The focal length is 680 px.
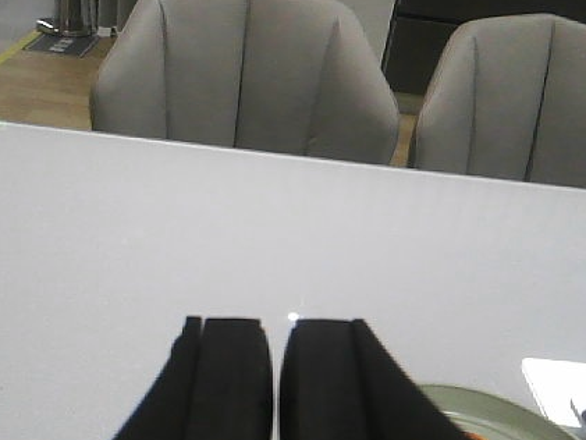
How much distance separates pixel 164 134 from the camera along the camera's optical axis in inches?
43.66

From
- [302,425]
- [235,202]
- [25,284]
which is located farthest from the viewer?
[235,202]

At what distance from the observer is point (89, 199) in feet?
2.365

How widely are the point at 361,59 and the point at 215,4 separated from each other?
254 mm

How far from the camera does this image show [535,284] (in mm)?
701

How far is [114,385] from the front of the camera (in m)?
0.492

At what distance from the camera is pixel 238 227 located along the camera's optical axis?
71.7 centimetres

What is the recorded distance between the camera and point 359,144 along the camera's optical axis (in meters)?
1.103

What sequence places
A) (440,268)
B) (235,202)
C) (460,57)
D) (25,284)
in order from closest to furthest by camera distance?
(25,284) → (440,268) → (235,202) → (460,57)

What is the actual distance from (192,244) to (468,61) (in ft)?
2.250

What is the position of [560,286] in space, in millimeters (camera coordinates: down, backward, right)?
(67, -706, 272)

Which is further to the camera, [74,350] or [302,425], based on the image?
[74,350]

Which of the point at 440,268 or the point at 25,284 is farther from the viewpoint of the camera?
the point at 440,268

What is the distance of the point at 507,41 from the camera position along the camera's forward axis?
3.884 ft

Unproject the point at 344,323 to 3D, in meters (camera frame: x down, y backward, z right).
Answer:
(0.018, -0.116, 0.009)

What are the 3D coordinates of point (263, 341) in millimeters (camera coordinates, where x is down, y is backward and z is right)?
(19, -108, -5)

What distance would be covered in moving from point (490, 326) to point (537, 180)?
0.687 meters

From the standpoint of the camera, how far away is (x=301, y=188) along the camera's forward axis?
81.7cm

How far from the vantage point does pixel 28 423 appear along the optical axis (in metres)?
0.451

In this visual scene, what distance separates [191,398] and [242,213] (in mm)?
652

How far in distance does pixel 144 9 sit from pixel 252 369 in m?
1.056

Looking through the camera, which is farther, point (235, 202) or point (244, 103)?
point (244, 103)

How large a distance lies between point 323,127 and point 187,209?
453mm
